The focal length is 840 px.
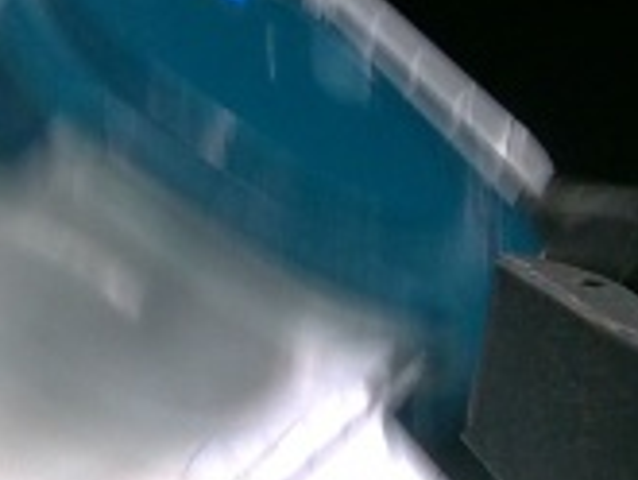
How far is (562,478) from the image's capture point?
10.2 cm

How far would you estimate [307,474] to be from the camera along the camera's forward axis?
1.809ft

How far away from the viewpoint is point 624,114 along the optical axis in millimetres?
1364

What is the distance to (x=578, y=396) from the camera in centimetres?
10.0

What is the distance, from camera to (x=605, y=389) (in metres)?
0.096

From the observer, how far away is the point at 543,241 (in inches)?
11.47

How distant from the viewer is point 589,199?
29.4cm

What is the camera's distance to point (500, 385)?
116 mm
